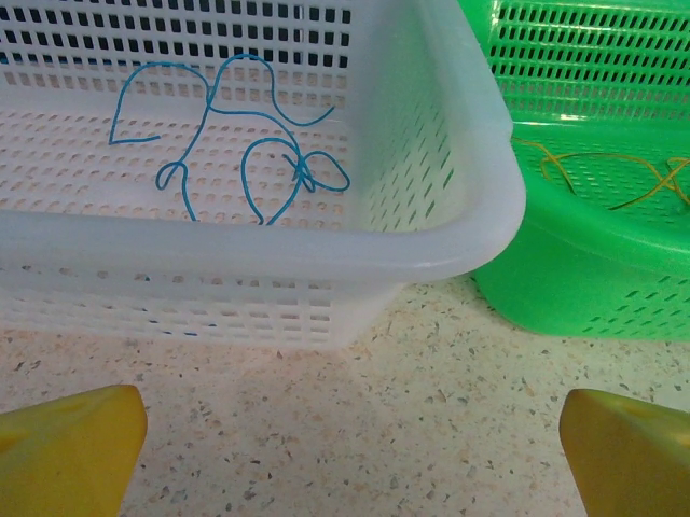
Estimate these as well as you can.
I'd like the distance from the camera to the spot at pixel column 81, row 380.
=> I'd say 17.6 centimetres.
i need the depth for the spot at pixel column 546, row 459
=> I'd say 16.6 centimetres.
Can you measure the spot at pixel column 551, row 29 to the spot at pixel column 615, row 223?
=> roughly 24.6 centimetres
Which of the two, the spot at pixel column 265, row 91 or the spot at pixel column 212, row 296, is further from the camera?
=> It's the spot at pixel column 265, row 91.
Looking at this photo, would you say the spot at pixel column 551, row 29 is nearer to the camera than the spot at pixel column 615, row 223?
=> nope
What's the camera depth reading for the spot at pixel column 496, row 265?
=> I'd estimate 18.4 centimetres.
